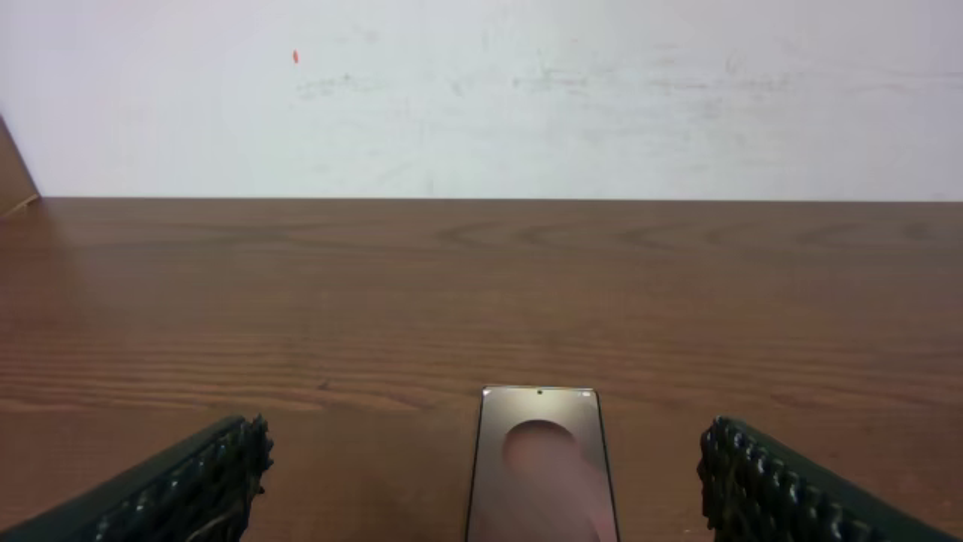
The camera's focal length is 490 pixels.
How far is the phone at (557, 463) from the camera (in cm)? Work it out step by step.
Physical size: about 7.7 cm
Edges: (474, 463), (608, 463)
Size in pixels = 608 - 474 = 134 px
Depth = focal length * physical size / size in pixels = 490 * 7.7 / 134 = 28.2 cm
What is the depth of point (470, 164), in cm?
59.0
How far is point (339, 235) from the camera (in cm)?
52.4
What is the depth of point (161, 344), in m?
0.370
